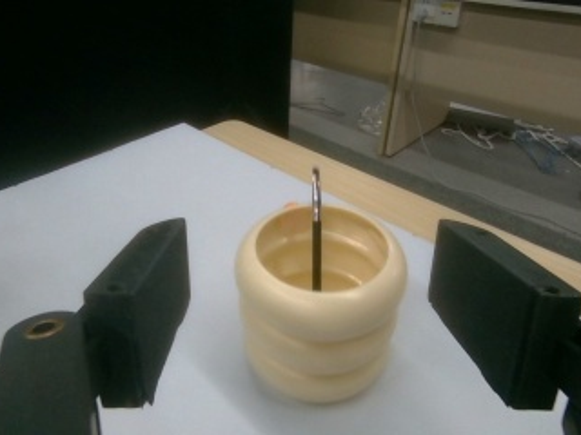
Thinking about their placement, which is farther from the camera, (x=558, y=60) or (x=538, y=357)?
(x=558, y=60)

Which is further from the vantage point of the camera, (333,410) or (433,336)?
(433,336)

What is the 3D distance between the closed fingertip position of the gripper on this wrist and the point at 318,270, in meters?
0.15

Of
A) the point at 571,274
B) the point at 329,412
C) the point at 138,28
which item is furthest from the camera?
the point at 138,28

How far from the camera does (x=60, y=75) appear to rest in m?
0.71

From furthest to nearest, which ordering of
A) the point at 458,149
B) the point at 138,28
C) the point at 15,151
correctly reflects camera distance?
the point at 458,149 > the point at 138,28 > the point at 15,151

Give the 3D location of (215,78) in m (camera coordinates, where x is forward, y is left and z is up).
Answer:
(1.062, 0.206, 0.377)

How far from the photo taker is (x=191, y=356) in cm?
28.6

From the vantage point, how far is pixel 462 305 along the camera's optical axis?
3.50 inches

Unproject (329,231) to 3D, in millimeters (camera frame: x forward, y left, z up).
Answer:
(278, -27, -10)

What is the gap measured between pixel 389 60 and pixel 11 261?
1561 millimetres

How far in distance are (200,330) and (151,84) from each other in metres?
0.75

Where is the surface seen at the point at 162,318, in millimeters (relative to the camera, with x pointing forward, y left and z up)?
(79, 26, -20)

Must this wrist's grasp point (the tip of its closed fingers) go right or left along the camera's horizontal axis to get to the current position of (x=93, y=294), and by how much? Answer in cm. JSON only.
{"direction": "left", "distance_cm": 3.7}

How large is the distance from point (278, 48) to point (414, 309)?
3.743 ft

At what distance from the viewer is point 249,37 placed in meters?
1.18

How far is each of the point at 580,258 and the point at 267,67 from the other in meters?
1.21

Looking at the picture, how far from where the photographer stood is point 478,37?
1375mm

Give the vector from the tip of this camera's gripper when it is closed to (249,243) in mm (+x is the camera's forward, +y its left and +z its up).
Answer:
(122, 28, -9)

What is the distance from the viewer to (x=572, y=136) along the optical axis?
189.3cm

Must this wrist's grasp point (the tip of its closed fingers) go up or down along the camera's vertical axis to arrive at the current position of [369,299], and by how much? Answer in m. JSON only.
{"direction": "down", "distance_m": 0.037}

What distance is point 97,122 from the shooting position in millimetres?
799

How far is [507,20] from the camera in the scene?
1.30m

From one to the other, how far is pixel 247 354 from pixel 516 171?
1822 mm

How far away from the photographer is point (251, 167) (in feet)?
1.63

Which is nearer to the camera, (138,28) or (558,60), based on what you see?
(138,28)

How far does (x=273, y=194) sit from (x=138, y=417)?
0.877 feet
